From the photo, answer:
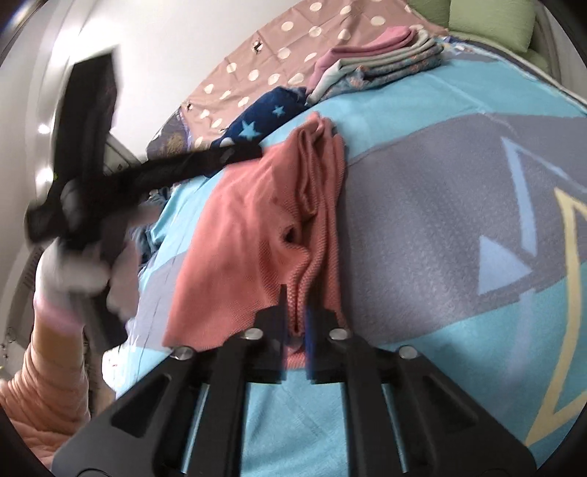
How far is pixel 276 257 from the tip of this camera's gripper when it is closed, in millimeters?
30

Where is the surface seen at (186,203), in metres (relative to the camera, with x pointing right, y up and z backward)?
(-0.272, 0.075, -0.522)

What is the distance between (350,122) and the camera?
250 millimetres

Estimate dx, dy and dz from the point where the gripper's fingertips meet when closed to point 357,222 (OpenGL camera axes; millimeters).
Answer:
(44, 44, -26)

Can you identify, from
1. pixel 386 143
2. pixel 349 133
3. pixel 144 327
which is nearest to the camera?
pixel 386 143

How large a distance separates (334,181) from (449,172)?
0.094 m

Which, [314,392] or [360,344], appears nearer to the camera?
[360,344]

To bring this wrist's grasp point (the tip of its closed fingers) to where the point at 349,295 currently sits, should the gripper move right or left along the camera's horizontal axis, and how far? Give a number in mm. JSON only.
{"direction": "right", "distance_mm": 31}

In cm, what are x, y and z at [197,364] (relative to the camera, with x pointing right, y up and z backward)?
(-3.5, -4.7, -6.6)

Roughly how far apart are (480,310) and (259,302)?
0.131 meters

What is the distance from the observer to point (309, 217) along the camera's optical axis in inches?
6.32

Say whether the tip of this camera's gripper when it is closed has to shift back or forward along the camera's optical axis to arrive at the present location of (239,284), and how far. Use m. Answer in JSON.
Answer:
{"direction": "forward", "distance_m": 0.035}

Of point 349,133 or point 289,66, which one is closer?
point 349,133

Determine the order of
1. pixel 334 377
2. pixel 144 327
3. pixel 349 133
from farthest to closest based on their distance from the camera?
pixel 144 327 > pixel 349 133 > pixel 334 377

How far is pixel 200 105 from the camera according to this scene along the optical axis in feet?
3.746

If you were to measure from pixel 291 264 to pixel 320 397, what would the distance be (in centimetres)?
8.1

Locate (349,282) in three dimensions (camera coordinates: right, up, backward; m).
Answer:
(0.033, -0.030, -0.132)

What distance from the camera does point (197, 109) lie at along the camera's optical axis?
115.3 centimetres

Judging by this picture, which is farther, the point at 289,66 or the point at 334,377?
the point at 289,66

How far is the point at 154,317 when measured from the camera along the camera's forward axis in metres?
0.272

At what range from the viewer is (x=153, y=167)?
0.087 m

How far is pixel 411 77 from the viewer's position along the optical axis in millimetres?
249

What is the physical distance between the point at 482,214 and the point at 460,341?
0.243 ft

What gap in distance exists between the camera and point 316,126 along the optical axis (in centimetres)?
23.1

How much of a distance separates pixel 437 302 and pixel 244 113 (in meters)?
0.549

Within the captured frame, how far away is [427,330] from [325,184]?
132mm

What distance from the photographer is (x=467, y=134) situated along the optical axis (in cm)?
13.4
